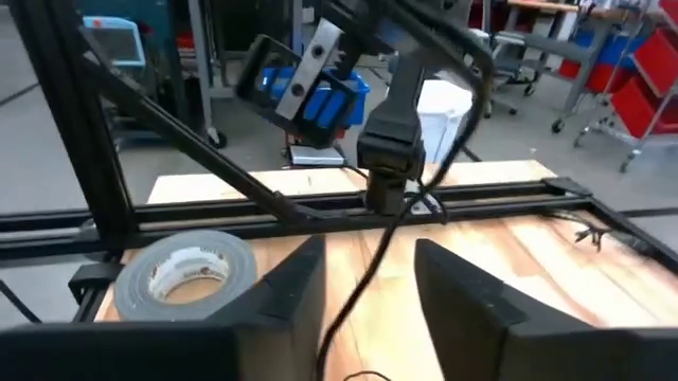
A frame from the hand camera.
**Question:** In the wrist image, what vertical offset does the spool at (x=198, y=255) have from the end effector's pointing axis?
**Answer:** 14.6 centimeters down.

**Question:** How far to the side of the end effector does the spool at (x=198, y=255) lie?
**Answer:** 17.1 centimeters to the left.

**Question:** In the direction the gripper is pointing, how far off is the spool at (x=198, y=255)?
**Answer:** 23.9 centimeters.

